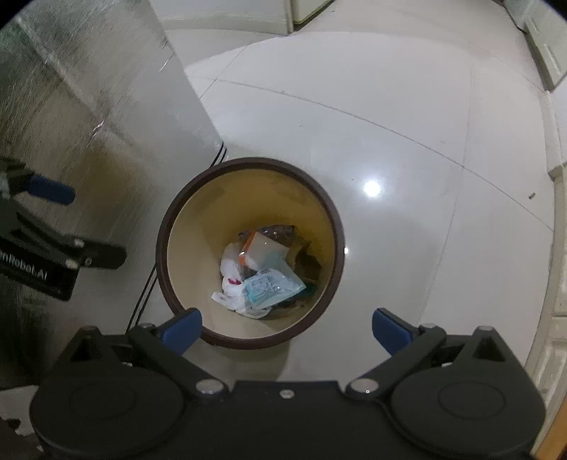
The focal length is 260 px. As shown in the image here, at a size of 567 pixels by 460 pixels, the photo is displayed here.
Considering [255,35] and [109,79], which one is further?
[255,35]

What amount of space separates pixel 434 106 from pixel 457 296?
0.55 metres

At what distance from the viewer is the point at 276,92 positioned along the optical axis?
26.40 inches

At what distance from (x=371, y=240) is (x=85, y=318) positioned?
61.8cm

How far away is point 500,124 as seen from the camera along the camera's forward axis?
588 millimetres

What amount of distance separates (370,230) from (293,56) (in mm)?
625

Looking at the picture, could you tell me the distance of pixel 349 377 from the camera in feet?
1.65

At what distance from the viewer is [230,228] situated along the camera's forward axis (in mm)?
494

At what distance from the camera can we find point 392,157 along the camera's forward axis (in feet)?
1.95

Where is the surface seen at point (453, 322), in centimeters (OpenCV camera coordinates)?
(37.6, 17.8, 50.1)

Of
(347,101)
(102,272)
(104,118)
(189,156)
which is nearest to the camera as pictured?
(104,118)

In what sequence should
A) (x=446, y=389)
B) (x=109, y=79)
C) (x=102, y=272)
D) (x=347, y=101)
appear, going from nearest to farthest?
1. (x=446, y=389)
2. (x=109, y=79)
3. (x=102, y=272)
4. (x=347, y=101)

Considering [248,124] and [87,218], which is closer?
[87,218]

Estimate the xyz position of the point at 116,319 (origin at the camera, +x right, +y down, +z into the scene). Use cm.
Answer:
(-38.8, 16.7, 47.9)

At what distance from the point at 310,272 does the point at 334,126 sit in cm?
39.0

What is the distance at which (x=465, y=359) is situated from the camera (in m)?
0.06

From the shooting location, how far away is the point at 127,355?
0.07 m

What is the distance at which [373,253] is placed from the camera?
1.816 feet

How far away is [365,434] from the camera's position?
0.132 ft

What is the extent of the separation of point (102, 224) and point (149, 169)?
0.13 meters

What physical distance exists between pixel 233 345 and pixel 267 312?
0.19m

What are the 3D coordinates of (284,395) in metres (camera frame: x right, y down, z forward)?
(-0.001, 0.035, 0.054)

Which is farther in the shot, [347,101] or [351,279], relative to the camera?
[347,101]
